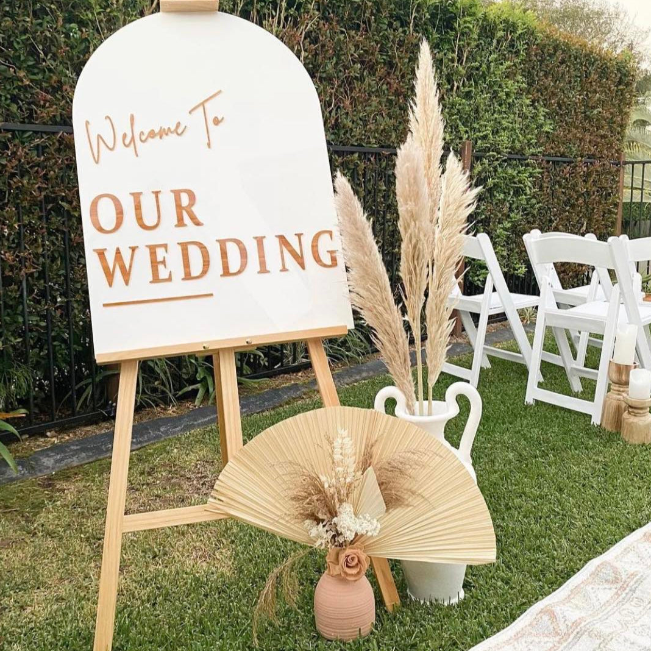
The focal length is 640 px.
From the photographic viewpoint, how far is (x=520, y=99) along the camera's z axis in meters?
5.53

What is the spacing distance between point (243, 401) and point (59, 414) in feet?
3.11

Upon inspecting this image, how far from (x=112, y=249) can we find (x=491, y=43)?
452 centimetres

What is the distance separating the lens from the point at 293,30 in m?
3.80

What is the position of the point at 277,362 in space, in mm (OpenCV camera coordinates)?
(-311, 243, 4163)

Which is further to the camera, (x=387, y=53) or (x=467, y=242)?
(x=387, y=53)

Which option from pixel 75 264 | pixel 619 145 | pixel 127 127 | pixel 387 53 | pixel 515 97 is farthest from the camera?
pixel 619 145

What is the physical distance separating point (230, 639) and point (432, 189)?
4.17 feet

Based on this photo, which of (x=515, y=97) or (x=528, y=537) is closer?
(x=528, y=537)

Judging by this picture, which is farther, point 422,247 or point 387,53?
point 387,53

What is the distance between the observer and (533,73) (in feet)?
18.5

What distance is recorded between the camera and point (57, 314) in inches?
120

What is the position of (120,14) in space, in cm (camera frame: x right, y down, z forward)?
(-101, -153, 313)

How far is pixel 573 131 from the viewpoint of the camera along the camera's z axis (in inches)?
244

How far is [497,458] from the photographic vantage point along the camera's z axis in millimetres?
2689

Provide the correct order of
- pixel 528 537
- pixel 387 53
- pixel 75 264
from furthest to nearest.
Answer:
1. pixel 387 53
2. pixel 75 264
3. pixel 528 537

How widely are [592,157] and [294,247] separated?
19.2ft

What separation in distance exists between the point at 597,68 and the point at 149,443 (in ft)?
19.0

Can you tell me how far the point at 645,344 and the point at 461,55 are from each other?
2.90 m

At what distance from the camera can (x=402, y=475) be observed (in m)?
1.56

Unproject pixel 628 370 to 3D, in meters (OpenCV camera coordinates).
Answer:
(1.39, 0.20, 2.94)

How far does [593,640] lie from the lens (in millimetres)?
1609

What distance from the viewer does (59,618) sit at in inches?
68.7
